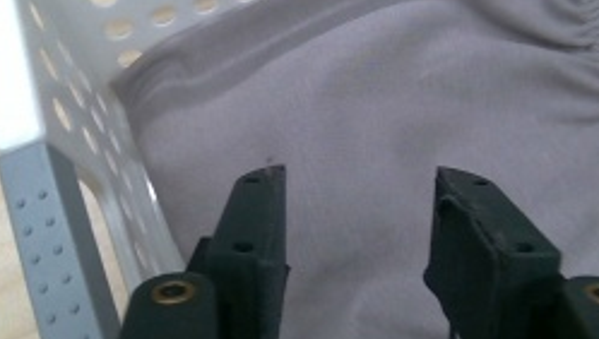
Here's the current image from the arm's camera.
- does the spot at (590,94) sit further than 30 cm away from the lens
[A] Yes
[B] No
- [B]
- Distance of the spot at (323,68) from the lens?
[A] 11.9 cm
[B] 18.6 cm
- [B]
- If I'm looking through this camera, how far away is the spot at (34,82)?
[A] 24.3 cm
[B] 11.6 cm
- [B]
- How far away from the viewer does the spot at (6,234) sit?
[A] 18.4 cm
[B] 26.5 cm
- [A]
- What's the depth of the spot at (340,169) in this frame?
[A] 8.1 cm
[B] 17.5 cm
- [B]
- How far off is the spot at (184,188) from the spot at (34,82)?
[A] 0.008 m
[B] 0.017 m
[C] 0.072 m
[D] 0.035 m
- [C]
